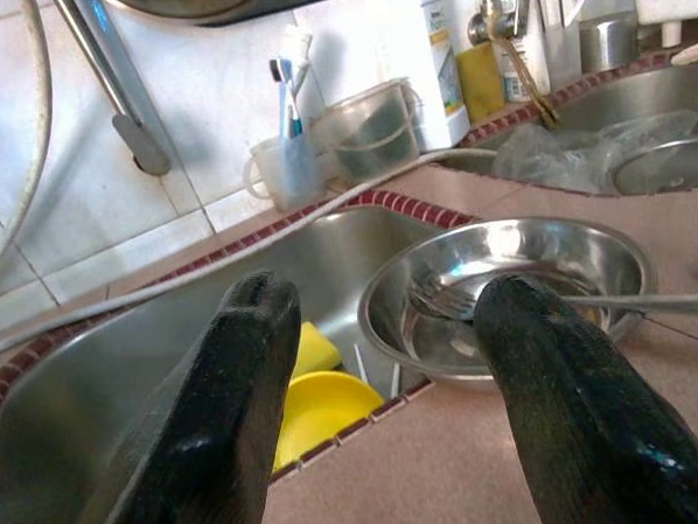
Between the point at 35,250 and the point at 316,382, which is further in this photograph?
the point at 35,250

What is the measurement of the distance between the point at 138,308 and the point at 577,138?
1.987 ft

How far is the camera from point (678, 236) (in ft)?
0.902

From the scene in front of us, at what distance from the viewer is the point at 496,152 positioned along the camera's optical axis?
593mm

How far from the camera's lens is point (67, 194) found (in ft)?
1.642

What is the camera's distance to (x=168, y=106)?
1.713 feet

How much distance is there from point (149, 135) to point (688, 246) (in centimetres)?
47.6

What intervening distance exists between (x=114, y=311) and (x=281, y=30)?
371mm

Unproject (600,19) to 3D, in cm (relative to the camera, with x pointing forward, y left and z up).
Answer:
(66.3, -36.2, 35.0)

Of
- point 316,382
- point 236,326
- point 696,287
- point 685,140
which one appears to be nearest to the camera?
point 236,326

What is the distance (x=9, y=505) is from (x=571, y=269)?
1.313 feet

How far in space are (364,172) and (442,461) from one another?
382 millimetres

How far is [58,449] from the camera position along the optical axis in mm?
410

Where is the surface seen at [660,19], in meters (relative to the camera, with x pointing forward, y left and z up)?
(0.643, -0.435, 0.340)

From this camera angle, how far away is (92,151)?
501mm

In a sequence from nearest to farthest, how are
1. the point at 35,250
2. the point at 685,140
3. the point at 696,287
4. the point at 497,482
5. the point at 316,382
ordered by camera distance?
the point at 497,482 < the point at 696,287 < the point at 316,382 < the point at 35,250 < the point at 685,140

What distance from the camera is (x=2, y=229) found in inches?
19.06

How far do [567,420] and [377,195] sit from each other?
1.512 ft

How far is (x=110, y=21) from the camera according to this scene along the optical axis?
0.477 metres

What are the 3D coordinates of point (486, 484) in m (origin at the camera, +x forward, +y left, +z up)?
(0.177, -0.052, -0.085)

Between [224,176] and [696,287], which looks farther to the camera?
[224,176]

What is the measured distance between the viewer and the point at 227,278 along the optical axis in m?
0.503
